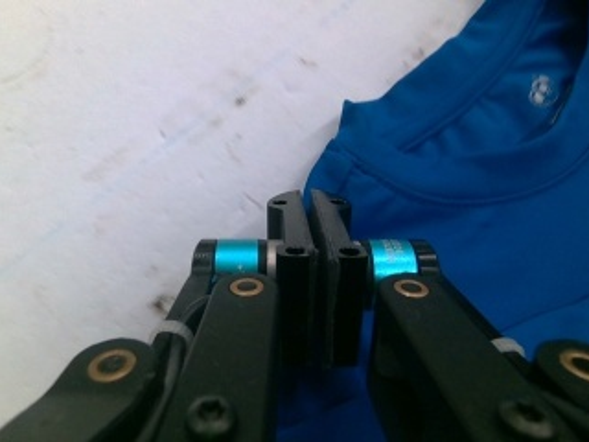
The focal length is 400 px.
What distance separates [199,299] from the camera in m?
0.08

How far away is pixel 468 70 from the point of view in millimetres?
151

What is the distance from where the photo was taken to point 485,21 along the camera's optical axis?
0.17m

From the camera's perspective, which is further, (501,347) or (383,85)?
(383,85)

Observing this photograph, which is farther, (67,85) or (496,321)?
(67,85)

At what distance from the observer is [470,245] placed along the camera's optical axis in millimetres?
109

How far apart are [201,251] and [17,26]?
5.42 inches

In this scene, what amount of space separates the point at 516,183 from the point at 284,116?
0.252 ft

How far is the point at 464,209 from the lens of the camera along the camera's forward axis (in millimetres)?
113

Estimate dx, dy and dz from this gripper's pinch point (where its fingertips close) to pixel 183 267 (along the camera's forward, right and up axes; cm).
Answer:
(0.1, -3.5, -0.6)

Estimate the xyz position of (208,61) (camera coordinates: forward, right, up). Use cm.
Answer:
(15.2, -3.3, 6.1)

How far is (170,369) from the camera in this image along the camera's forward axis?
6.1cm

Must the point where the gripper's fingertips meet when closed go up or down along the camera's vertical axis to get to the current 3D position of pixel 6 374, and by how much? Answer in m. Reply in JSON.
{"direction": "down", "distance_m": 0.032}

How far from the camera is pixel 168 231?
0.12 metres

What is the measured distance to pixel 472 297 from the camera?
0.10 metres

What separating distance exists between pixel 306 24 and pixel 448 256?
11.4 cm

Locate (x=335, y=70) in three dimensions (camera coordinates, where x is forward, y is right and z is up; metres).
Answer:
(0.156, 0.016, 0.058)

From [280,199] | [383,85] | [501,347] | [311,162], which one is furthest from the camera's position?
[383,85]

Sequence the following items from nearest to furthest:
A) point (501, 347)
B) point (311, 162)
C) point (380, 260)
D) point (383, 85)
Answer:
point (501, 347)
point (380, 260)
point (311, 162)
point (383, 85)

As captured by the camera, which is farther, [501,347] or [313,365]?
[313,365]

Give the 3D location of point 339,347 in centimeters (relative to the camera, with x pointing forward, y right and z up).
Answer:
(8.1, 0.9, -2.5)

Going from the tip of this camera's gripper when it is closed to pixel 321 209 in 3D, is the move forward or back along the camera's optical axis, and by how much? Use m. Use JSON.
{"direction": "back", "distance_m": 0.018}

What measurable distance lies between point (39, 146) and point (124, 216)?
4.1 cm

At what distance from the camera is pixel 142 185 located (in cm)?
12.5

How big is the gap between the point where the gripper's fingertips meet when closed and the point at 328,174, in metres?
0.02

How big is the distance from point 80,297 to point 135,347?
60mm

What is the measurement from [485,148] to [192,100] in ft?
0.33
